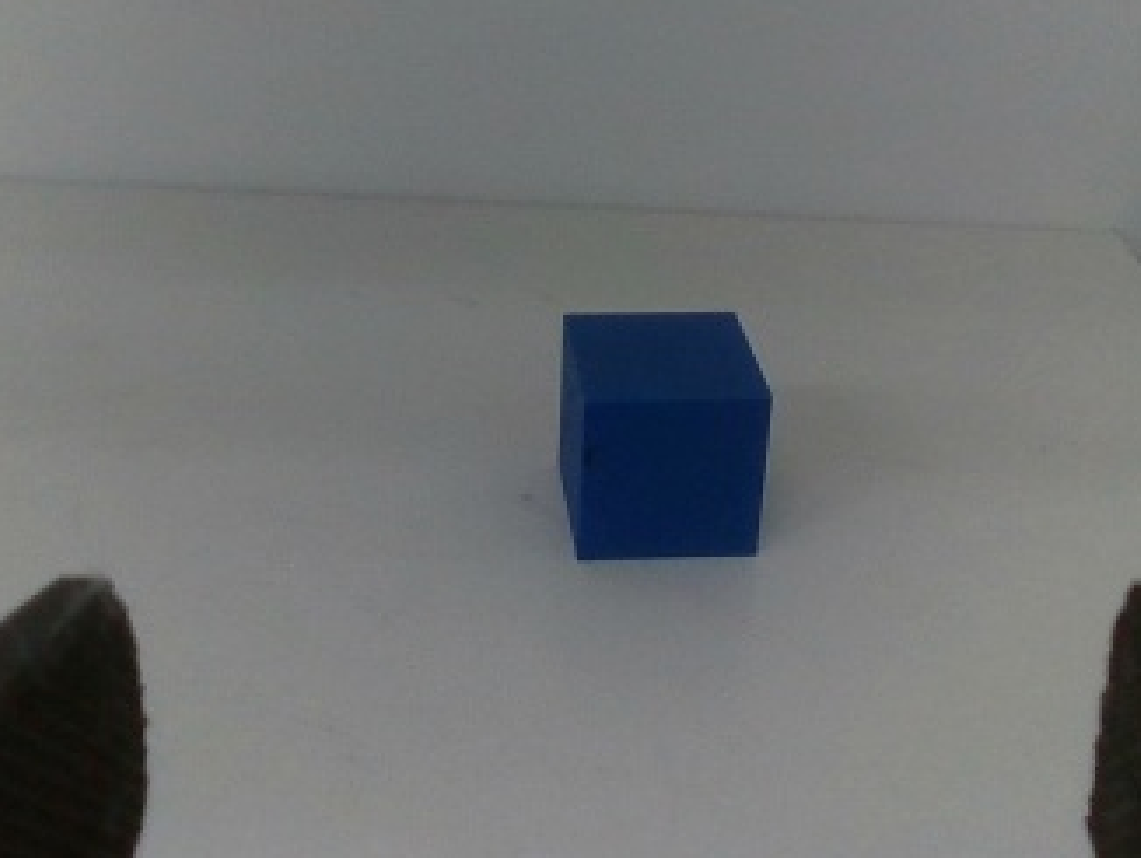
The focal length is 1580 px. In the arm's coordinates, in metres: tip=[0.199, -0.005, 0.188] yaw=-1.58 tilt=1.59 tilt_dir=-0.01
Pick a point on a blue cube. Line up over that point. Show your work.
Blue cube: pixel (659, 436)
Spot straight below the gripper: below the picture
Error right in the picture ≈ 0.023 m
Error up in the picture ≈ 0.276 m
Picture right, in the arm's axes = (cos(yaw), sin(yaw)) = (cos(-1.58), sin(-1.58)) = (-0.009, -1.000)
Picture up, in the arm's axes = (-sin(yaw), cos(yaw)) = (1.000, -0.009)
Move = error right · picture right + error up · picture up = 0.023 · (-0.009, -1.000) + 0.276 · (1.000, -0.009) = (0.276, -0.025) m
Target = tip + move = (0.199, -0.005) + (0.276, -0.025) = (0.475, -0.030) m
Length of the move = √(0.276² + (-0.025)²) = 0.277 m
Lined up already (within 0.02 m)? 0.277 ≥ 0.02, so no
